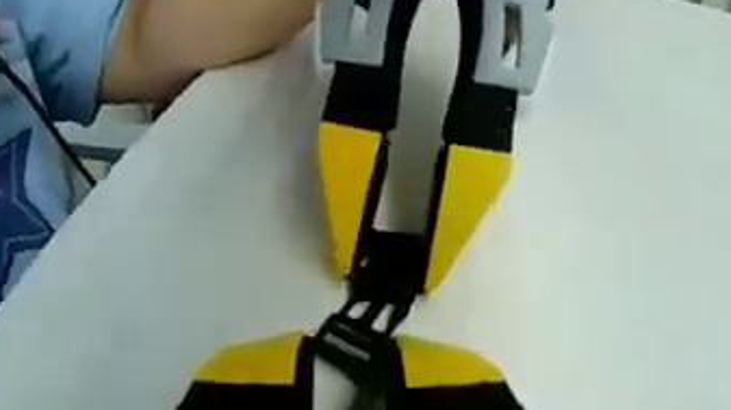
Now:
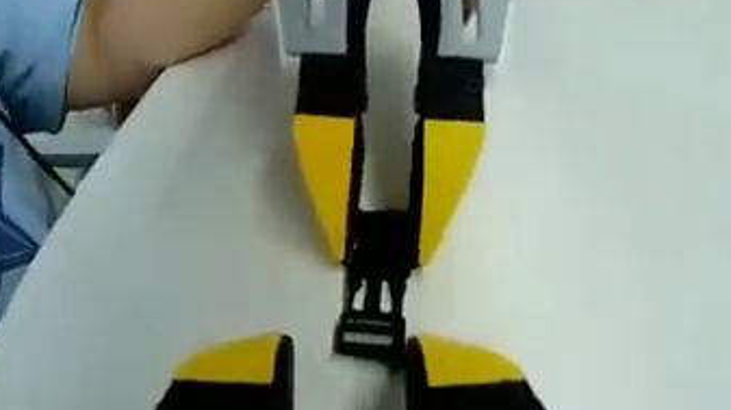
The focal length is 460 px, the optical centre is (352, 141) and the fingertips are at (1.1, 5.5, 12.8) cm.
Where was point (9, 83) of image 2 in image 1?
[44, 68]
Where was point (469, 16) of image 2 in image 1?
[510, 45]
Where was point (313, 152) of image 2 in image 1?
[335, 163]
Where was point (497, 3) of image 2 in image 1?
[540, 35]
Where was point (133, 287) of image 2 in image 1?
[138, 281]
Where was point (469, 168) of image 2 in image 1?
[491, 196]
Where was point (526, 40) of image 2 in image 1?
[564, 74]
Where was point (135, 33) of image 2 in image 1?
[176, 33]
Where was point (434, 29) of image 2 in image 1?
[473, 54]
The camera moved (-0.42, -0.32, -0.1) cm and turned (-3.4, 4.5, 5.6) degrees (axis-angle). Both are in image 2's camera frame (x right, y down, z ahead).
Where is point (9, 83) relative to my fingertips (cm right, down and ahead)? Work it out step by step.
Match in image 1: (44, 68)
Lens distortion: too large to triangulate
Depth ≈ 23.2 cm
Right of the camera ≈ -21.9 cm
Down from the camera ≈ -3.7 cm
From the fingertips = (right, down, depth) - fingertips = (-21.9, -3.7, 23.2) - (1.1, 5.5, 12.8) = (-23.0, -9.2, 10.4) cm
Would closing now pinch that exact spot? no
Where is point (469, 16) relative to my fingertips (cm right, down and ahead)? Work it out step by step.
Match in image 1: (510, 45)
Lens distortion: too large to triangulate
Depth ≈ 14.1 cm
Right of the camera ≈ 3.8 cm
Down from the camera ≈ -4.0 cm
From the fingertips = (right, down, depth) - fingertips = (3.8, -4.0, 14.1) - (1.1, 5.5, 12.8) = (2.7, -9.5, 1.3) cm
Would closing now pinch that exact spot? no
